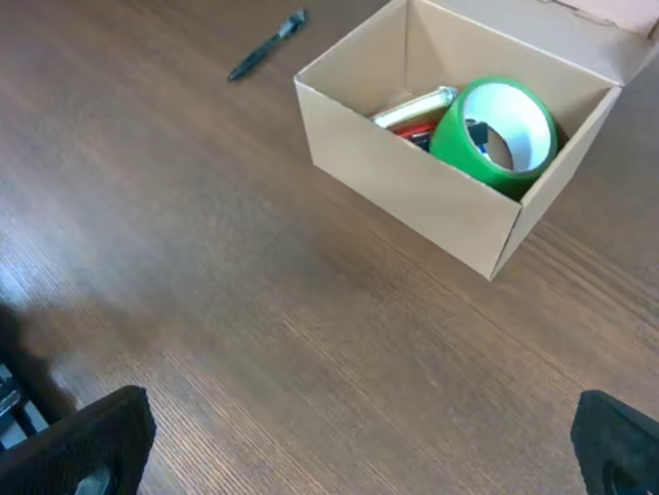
Check whether the end effector's approach axis comes within 5 cm of the green tape roll.
A: No
B: Yes
Answer: A: No
which direction should the robot hand go, and how much, to face the box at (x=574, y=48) straight on
A: left 15.9 cm, up 6.8 cm
B: right 15.9 cm, down 6.8 cm
C: left 15.9 cm, down 6.8 cm
D: right 15.9 cm, up 6.8 cm
Answer: D: right 15.9 cm, up 6.8 cm
Estimate how much forward motion is left before the fingertips come level with the green tape roll.
A: 49.8 cm
B: 19.5 cm
C: 31.2 cm
D: 12.2 cm
Answer: C: 31.2 cm
If I'm looking through this camera, how far away is the box?
A: 15.8 cm
B: 33.9 cm
C: 3.4 cm
D: 7.4 cm
Answer: B: 33.9 cm
